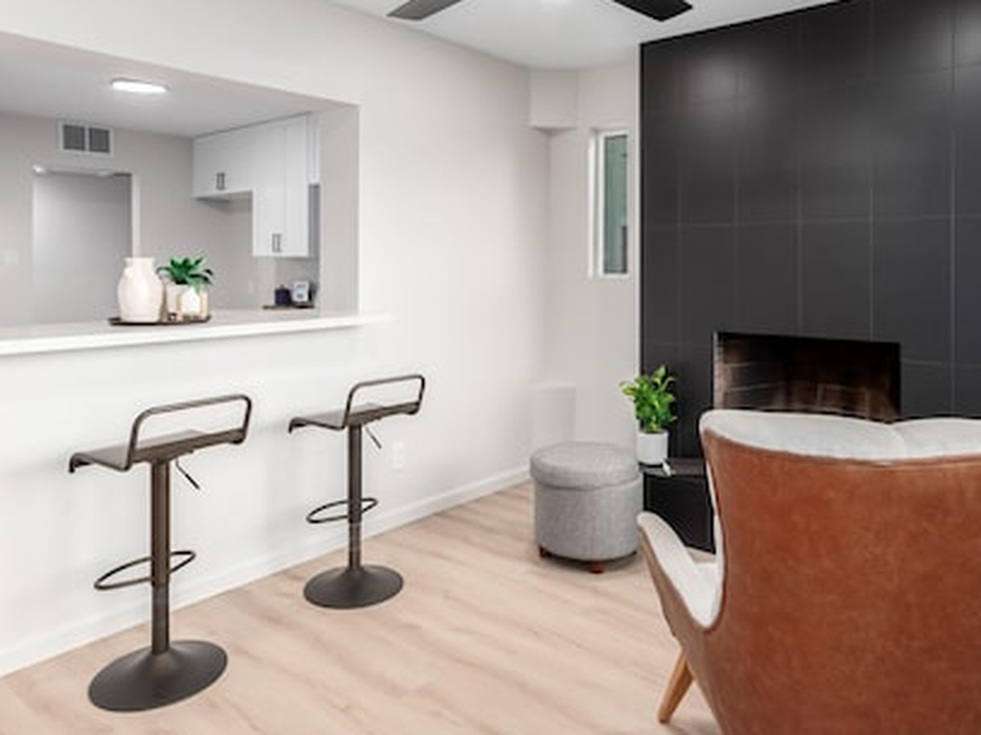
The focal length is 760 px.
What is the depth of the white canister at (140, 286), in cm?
292.6
